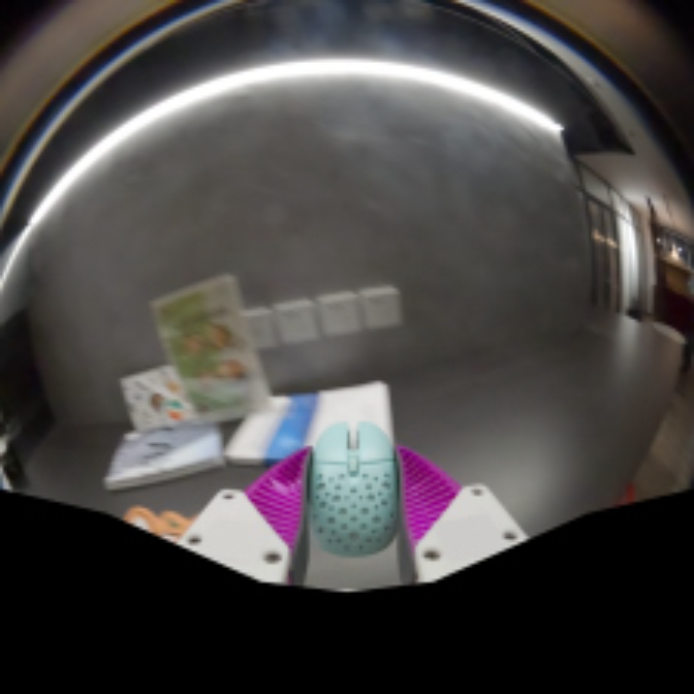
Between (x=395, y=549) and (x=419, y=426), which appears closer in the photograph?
(x=395, y=549)

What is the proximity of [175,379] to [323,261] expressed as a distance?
478 mm

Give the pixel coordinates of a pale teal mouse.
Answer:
(351, 497)

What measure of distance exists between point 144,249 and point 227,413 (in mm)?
474

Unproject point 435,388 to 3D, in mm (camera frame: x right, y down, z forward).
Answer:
(208, 101, 615)

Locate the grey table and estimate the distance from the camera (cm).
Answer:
(497, 357), 70.8 cm

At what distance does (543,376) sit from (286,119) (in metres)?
0.922

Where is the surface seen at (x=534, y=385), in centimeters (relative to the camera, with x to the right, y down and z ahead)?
(44.9, 9.5, 53.2)

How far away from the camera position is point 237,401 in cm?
57.5

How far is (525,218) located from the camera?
0.642 m

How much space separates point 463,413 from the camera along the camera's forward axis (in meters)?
0.502

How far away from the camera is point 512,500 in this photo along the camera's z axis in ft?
0.899

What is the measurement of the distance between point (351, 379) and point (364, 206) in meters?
0.430

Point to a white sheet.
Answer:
(348, 416)

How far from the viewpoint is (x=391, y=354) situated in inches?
27.18

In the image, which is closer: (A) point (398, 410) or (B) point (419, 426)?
(B) point (419, 426)

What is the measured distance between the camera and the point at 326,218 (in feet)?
1.875

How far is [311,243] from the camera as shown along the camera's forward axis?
1.911 ft

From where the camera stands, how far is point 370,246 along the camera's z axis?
605 mm

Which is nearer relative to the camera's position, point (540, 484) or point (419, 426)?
point (540, 484)
